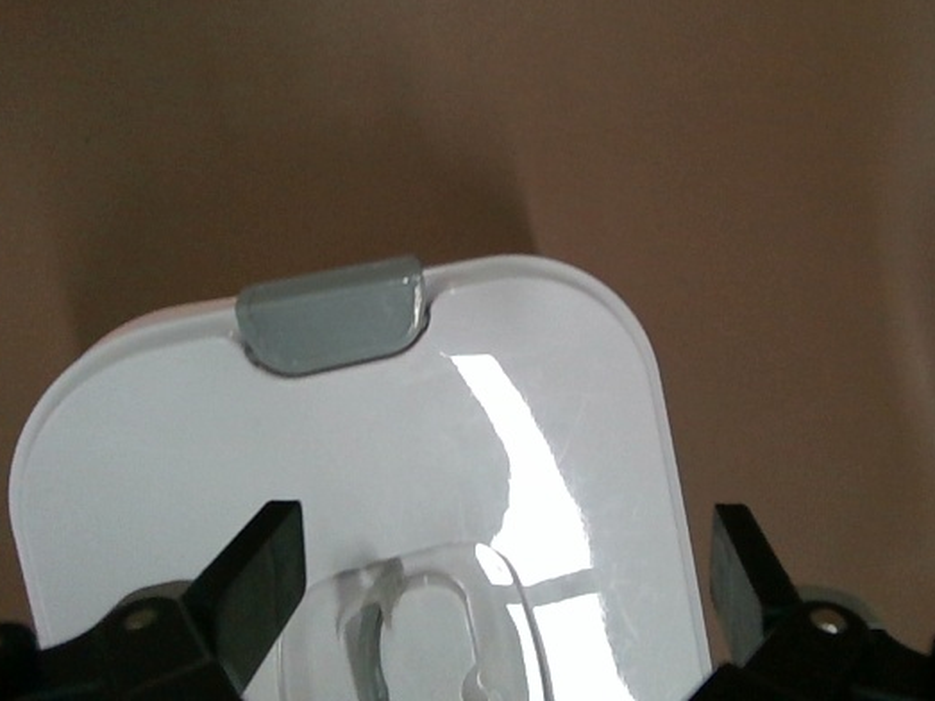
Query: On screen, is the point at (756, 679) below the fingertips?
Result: yes
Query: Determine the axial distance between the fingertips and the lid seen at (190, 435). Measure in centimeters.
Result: 7.5 centimeters
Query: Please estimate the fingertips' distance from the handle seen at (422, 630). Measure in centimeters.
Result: 12.2 centimeters
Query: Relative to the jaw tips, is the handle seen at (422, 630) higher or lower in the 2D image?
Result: lower
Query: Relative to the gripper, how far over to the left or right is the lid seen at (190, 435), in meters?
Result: left 0.115 meters
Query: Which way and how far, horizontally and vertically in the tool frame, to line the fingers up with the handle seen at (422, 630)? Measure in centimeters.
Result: left 3.8 centimeters; down 7.7 centimeters
